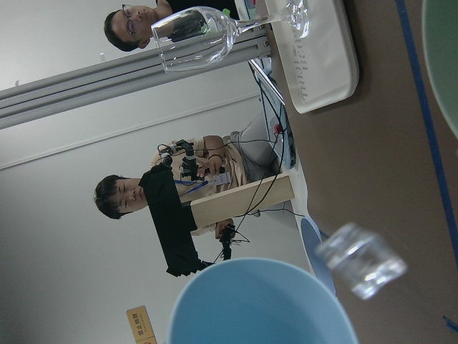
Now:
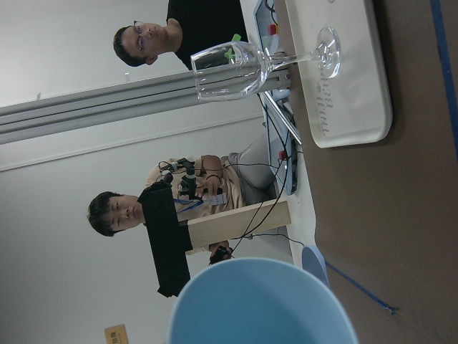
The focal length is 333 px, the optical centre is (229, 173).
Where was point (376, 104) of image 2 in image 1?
[344, 60]
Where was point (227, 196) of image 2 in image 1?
[231, 175]
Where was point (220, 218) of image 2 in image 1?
[221, 197]
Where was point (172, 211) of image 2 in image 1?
[174, 192]
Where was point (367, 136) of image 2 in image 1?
[339, 95]
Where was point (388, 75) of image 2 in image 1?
[351, 26]
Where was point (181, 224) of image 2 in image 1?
[183, 205]
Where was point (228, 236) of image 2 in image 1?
[232, 214]
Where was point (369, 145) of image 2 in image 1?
[342, 104]
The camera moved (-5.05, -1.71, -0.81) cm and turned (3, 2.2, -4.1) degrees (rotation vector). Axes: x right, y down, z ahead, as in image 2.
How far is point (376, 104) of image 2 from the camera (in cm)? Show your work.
In image 1: (344, 60)
Lens distortion: small
Corrected for the turn = (344, 60) rotated by (-3, -2.2, 4.1) degrees = (335, 88)
Shift in x = 335 − 376 = -41 px
Pixels from centre = 335 − 229 = 106 px
Depth = (focal length × move right − pixels from centre × move ahead) / shift = (333 × (-5.05) − 106 × (-0.81)) / (-41) = (-1681.65 − (-85.86)) / (-41) = -1595.79 / (-41) = 38.9 cm
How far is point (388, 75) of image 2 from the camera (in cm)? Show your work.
In image 1: (351, 26)
Lens distortion: small
Corrected for the turn = (351, 26) rotated by (-3, -2.2, 4.1) degrees = (344, 56)
Shift in x = 344 − 388 = -44 px
Pixels from centre = 344 − 229 = 115 px
Depth = (focal length × move right − pixels from centre × move ahead) / shift = (333 × (-5.05) − 115 × (-0.81)) / (-44) = (-1681.65 − (-93.15)) / (-44) = -1588.5 / (-44) = 36.1 cm
